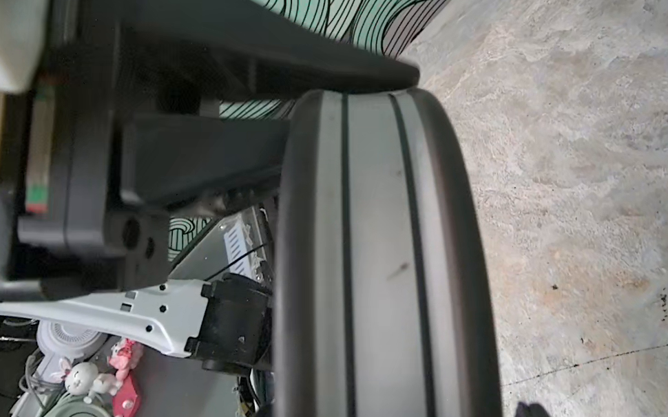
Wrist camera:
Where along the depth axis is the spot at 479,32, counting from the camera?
57.7 centimetres

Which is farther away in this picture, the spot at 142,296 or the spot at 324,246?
The spot at 142,296

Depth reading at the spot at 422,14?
70.2 centimetres

